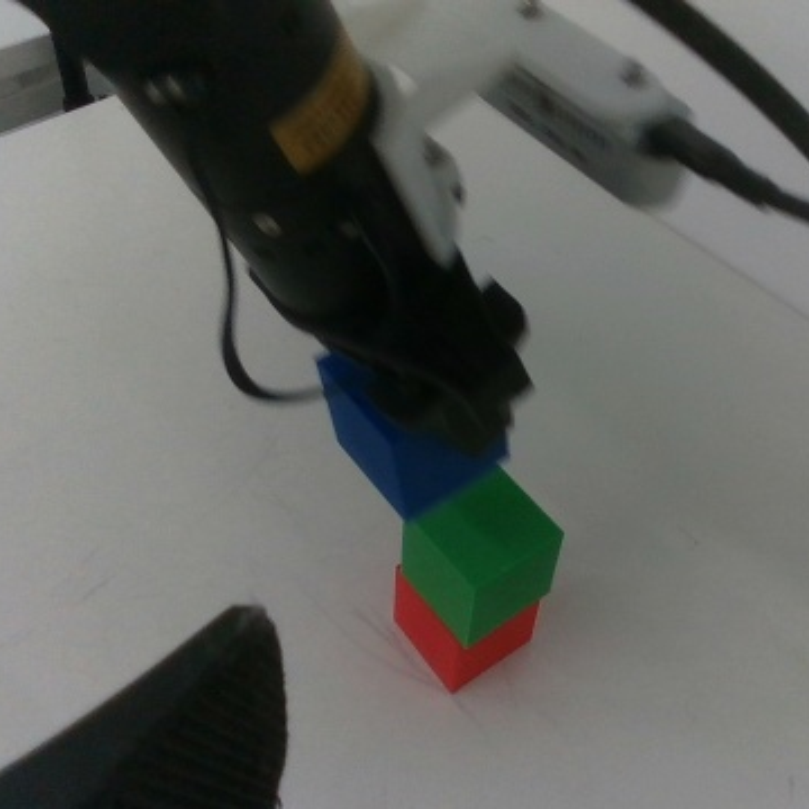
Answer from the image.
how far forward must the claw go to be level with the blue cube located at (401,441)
8.3 inches
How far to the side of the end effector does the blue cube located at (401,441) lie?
left by 1.9 inches
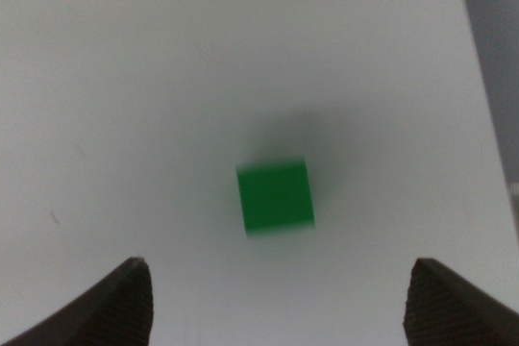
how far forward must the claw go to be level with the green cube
6.8 inches
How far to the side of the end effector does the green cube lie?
right by 0.3 inches
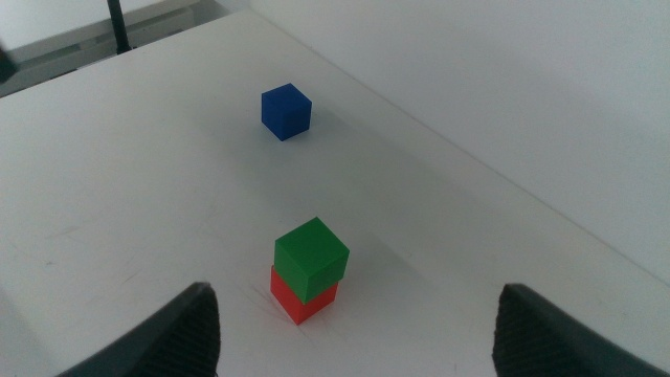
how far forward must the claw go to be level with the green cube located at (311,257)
10.9 inches
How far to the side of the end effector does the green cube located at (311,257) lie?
left by 1.1 inches
